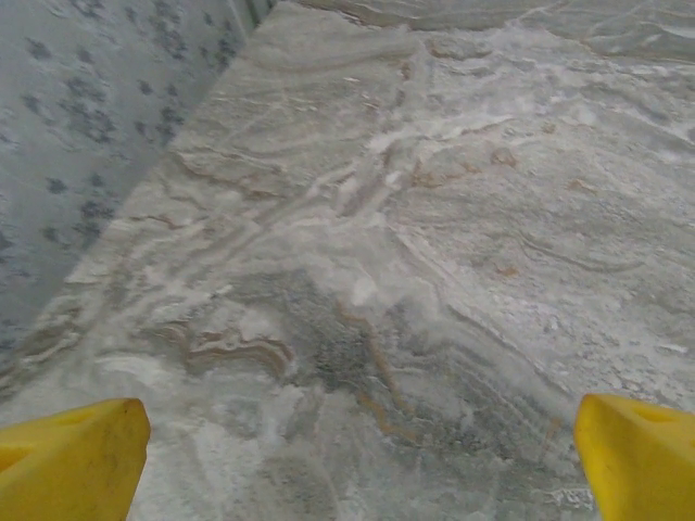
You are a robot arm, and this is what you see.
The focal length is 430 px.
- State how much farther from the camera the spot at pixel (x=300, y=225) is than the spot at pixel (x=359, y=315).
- Along the depth axis, the spot at pixel (x=300, y=225) lies beyond the spot at pixel (x=359, y=315) by 4.2 centimeters.
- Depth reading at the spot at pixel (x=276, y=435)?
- The distance from the camera to the spot at pixel (x=276, y=435) comes out to 17.0 centimeters.
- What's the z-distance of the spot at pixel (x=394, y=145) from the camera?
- Looking through the camera, the spot at pixel (x=394, y=145) is about 25.8 centimeters away.
